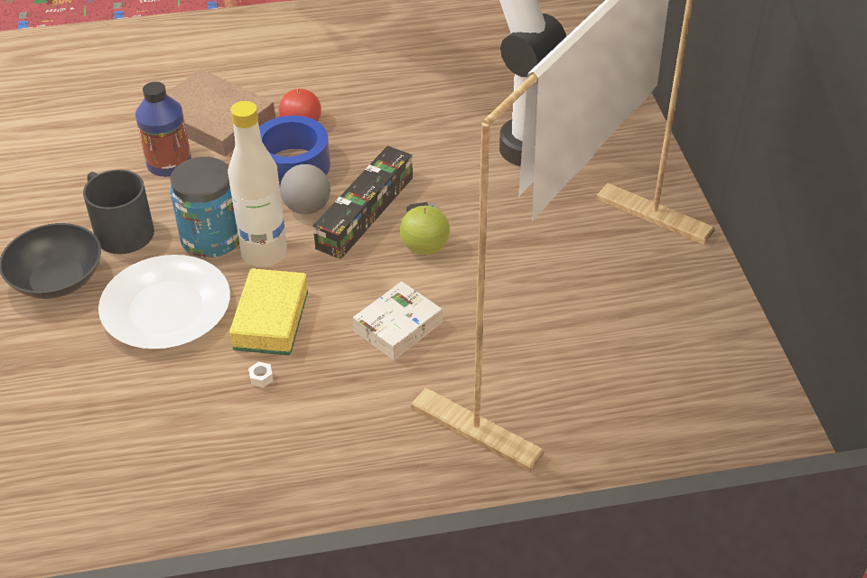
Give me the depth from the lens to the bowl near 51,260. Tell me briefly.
Roughly 1.59 metres from the viewpoint.

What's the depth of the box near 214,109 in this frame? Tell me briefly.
Around 1.77 metres.

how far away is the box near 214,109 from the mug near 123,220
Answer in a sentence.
It's about 0.28 metres.

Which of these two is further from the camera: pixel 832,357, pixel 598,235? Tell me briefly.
Probably pixel 598,235.

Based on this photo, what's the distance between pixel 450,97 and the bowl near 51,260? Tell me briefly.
Roughly 0.63 metres in a straight line.

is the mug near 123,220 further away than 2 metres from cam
no

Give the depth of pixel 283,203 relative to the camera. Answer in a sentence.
It's 1.67 metres away.

